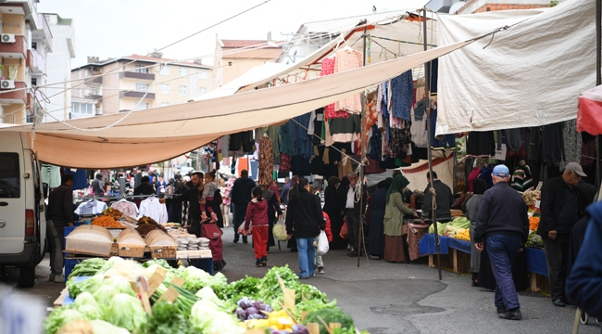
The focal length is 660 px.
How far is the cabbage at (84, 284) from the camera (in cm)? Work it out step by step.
Opposite edges: (68, 289), (104, 277)
Real size ≈ 35.8 cm
Size in the image = sqrt((104 - 68)^2 + (289 - 277)^2) = 38 px
Depth = focal length * real size / size in the image = 660 * 35.8 / 38 = 621.8 cm
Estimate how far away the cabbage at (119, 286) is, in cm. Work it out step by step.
Opposite edges: (106, 278), (136, 295)
Real size ≈ 29.4 cm
Size in the image = sqrt((136 - 106)^2 + (295 - 278)^2) = 34 px
Depth = focal length * real size / size in the image = 660 * 29.4 / 34 = 570.7 cm
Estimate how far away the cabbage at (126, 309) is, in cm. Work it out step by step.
Opposite edges: (109, 305), (146, 320)
Real size ≈ 30.1 cm
Size in the image = sqrt((146 - 109)^2 + (320 - 305)^2) = 40 px
Depth = focal length * real size / size in the image = 660 * 30.1 / 40 = 496.6 cm
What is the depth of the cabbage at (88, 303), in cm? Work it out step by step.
Opposite edges: (81, 292), (101, 318)
Real size ≈ 24.8 cm
Size in the image = sqrt((101 - 81)^2 + (318 - 292)^2) = 33 px
Depth = focal length * real size / size in the image = 660 * 24.8 / 33 = 496.0 cm
